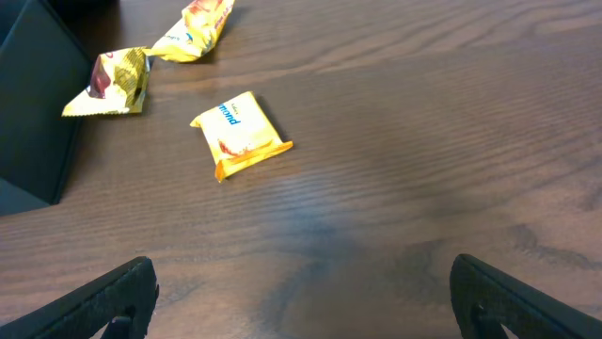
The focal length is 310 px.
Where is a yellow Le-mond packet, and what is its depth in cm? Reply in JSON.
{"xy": [241, 135], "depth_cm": 23.0}
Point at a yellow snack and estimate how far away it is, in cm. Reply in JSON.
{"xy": [114, 94], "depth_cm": 26.0}
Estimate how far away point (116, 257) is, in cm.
21.1
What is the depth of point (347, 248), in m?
0.199
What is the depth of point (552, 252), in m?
0.185
